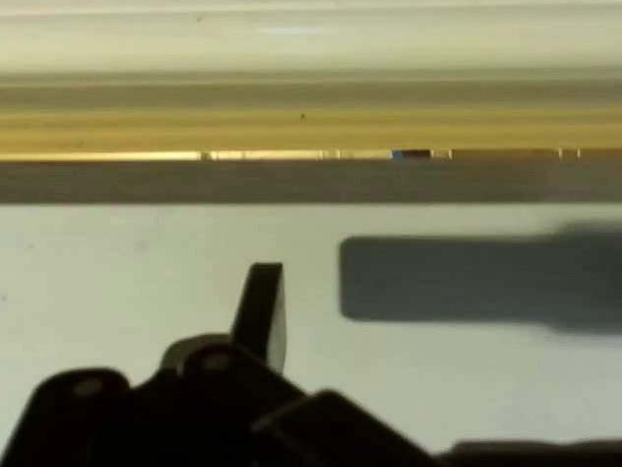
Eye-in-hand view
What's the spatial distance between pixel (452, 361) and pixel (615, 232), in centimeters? approx 5.0cm
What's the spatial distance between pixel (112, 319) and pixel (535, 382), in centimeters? approx 10.8cm
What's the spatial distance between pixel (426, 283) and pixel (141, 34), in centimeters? approx 11.0cm
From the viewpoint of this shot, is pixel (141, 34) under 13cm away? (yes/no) No.
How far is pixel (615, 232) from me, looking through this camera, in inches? 6.5in from the camera.
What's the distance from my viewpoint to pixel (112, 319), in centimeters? About 18.9cm from the camera.
